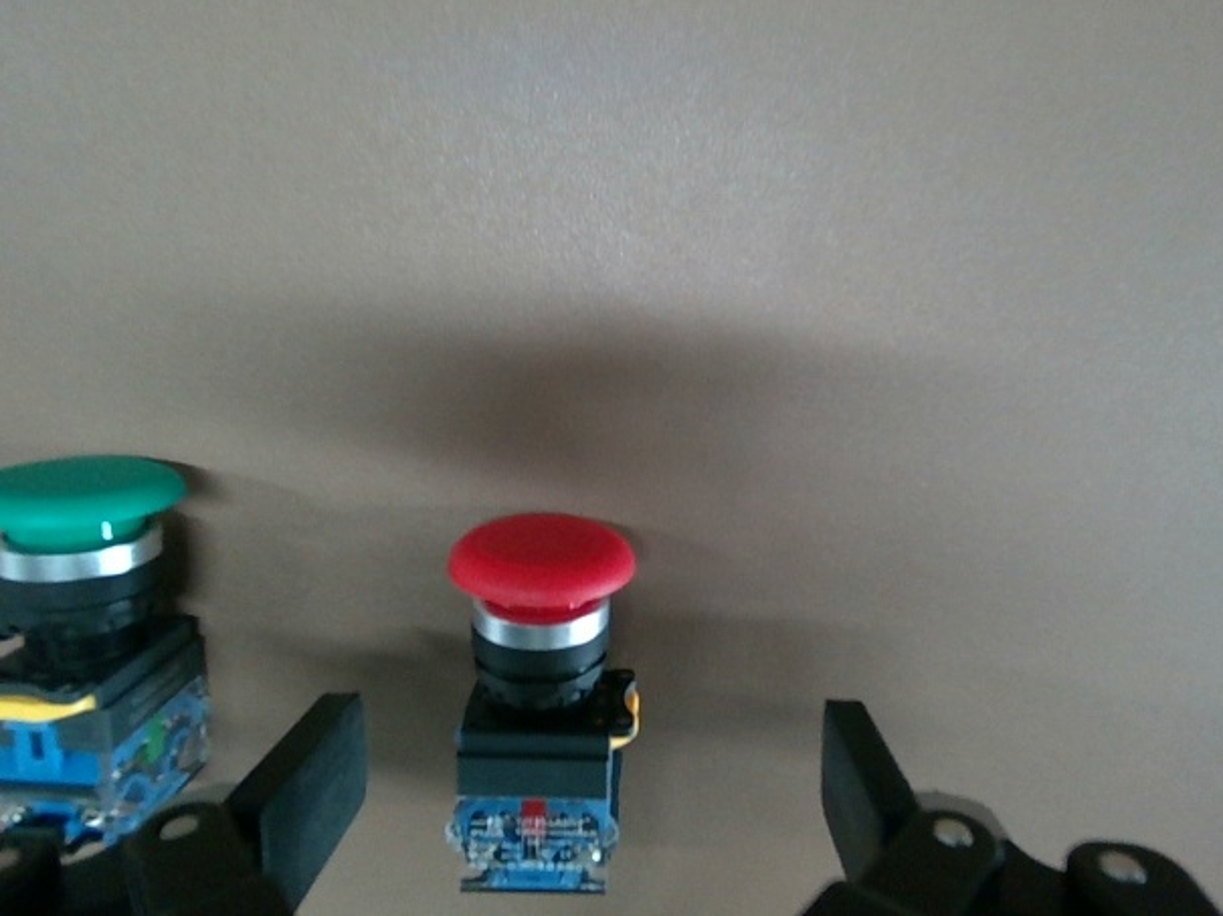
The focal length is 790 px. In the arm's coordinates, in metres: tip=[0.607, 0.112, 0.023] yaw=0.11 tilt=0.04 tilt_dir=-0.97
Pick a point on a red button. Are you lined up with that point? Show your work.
Red button: at (536, 704)
Where the gripper would land: (601, 708)
Gap right in the picture ≈ -0.014 m
Gap up in the picture ≈ 0.003 m
Picture right, in the arm's axes = (cos(yaw), sin(yaw)) = (cos(0.11), sin(0.11)) = (0.994, 0.110)
Picture up, in the arm's axes = (-sin(yaw), cos(yaw)) = (-0.110, 0.994)
Move = gap right × picture right + gap up × picture up = -0.014 × (0.994, 0.110) + 0.003 × (-0.110, 0.994) = (-0.014, 0.001) m
Goal = tip + move = (0.607, 0.112) + (-0.014, 0.001) = (0.593, 0.113) m
Distance to move = √((-0.014)² + 0.001²) = 0.014 m
Lined up (within 0.02 m)? 0.014 < 0.02, so yes
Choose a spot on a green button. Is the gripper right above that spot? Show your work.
Green button: at (81, 623)
Where the gripper would land: (601, 708)
Gap right in the picture ≈ -0.104 m
Gap up in the picture ≈ 0.024 m
Picture right, in the arm's axes = (cos(yaw), sin(yaw)) = (cos(0.11), sin(0.11)) = (0.994, 0.110)
Picture up, in the arm's axes = (-sin(yaw), cos(yaw)) = (-0.110, 0.994)
Move = gap right × picture right + gap up × picture up = -0.104 × (0.994, 0.110) + 0.024 × (-0.110, 0.994) = (-0.106, 0.012) m
Goal = tip + move = (0.607, 0.112) + (-0.106, 0.012) = (0.501, 0.124) m
Distance to move = √((-0.106)² + 0.012²) = 0.107 m
Lined up (within 0.02 m)? 0.107 ≥ 0.02, so no
